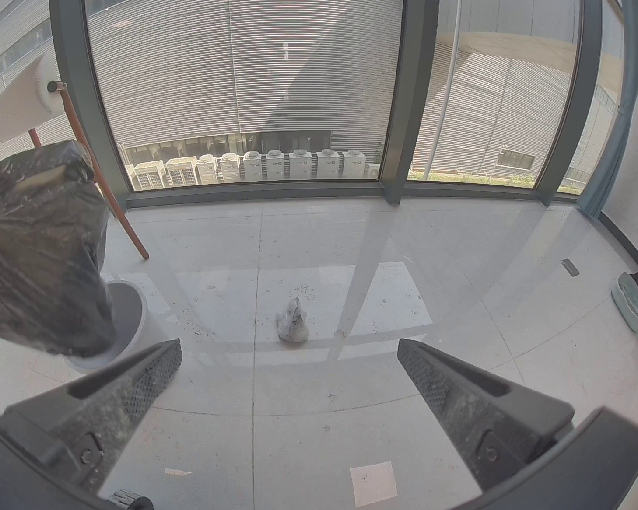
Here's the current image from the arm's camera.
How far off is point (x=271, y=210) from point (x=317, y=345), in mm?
roughly 681 millimeters
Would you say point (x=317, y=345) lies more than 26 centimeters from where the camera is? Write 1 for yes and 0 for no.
1
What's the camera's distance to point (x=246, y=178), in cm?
Maybe 109.2 centimeters.
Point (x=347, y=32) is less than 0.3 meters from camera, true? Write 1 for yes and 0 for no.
0
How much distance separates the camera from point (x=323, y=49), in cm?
71.4 centimeters.
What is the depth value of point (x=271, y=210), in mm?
That's 1057 millimeters.
